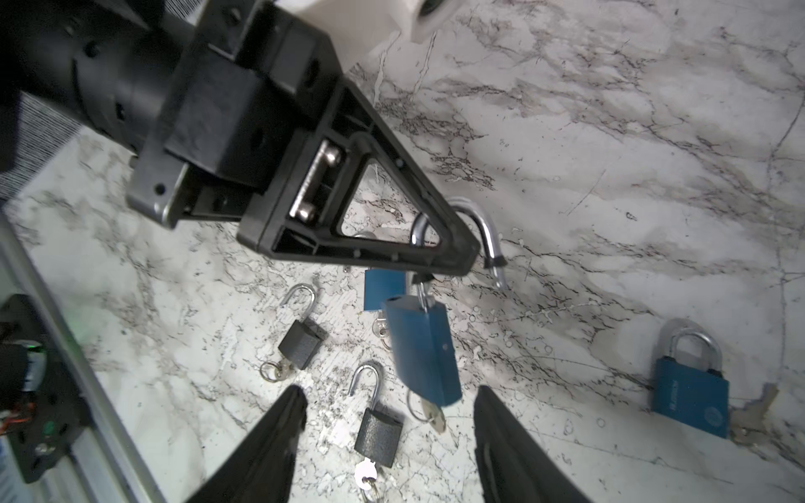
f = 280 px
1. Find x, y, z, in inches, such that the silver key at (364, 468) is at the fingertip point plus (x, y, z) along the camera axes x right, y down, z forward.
-0.7, 4.4, 4.7
